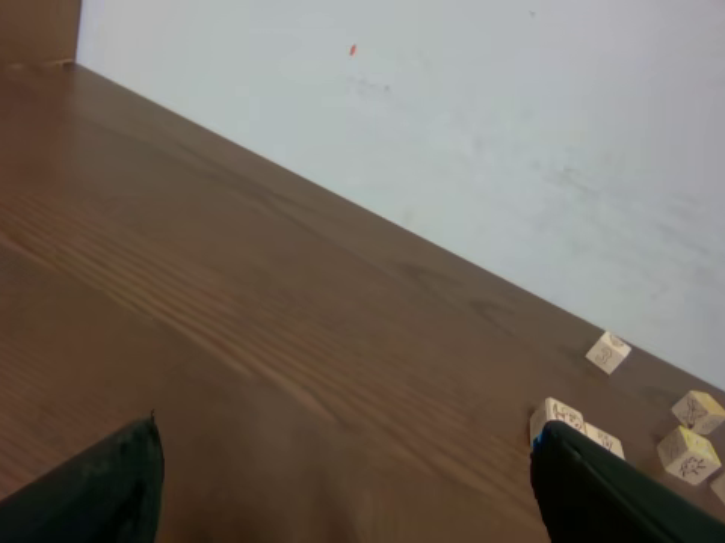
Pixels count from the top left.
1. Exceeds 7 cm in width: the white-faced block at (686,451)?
No
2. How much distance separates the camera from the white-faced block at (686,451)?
0.409 m
